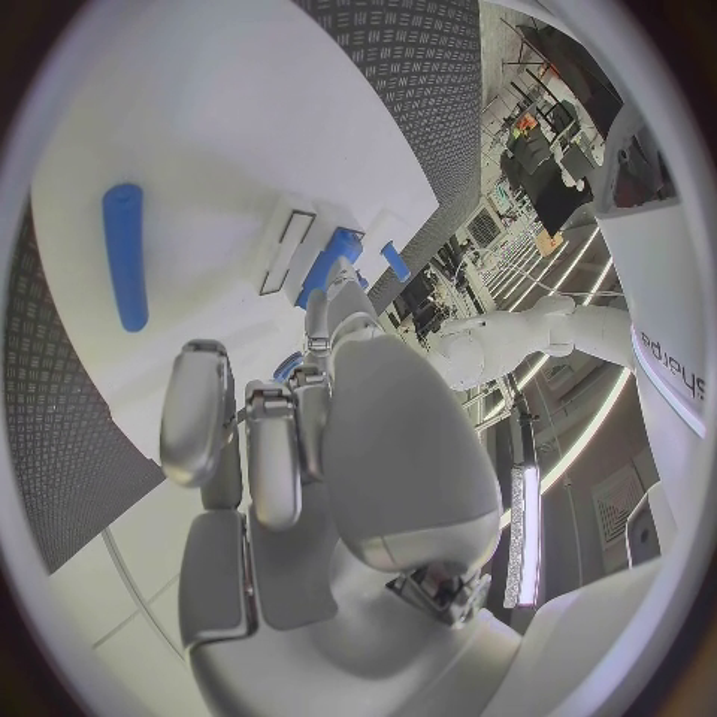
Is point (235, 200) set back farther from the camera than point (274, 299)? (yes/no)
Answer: No
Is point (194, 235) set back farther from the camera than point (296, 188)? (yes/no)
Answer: No
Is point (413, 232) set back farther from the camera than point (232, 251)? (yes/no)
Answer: Yes
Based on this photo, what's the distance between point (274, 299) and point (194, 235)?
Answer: About 9.2cm
